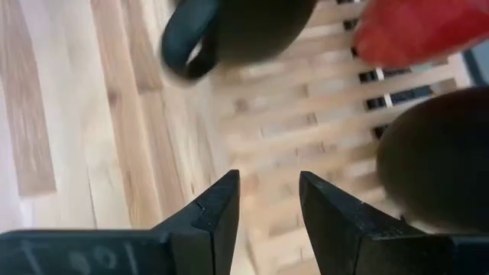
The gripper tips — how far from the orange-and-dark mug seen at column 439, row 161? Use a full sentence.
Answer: The orange-and-dark mug seen at column 439, row 161 sits 12.0 centimetres from the gripper's fingertips.
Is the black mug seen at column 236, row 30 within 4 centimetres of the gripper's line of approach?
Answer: Nope
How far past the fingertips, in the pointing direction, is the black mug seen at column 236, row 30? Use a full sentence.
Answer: For the fingertips to be even with the black mug seen at column 236, row 30, the arm must advance 7.1 centimetres.
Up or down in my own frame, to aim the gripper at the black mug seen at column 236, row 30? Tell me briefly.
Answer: It's up in the gripper's frame.
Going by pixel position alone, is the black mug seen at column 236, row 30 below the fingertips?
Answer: Nope.
